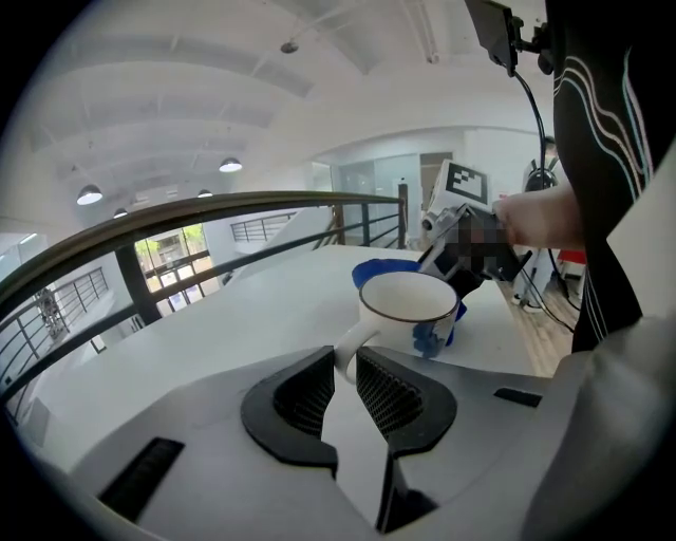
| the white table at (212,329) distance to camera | 24 cm |
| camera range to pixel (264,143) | 361 cm |
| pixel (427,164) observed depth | 374 cm |
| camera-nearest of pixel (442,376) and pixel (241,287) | pixel (442,376) |
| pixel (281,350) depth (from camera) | 20 cm |
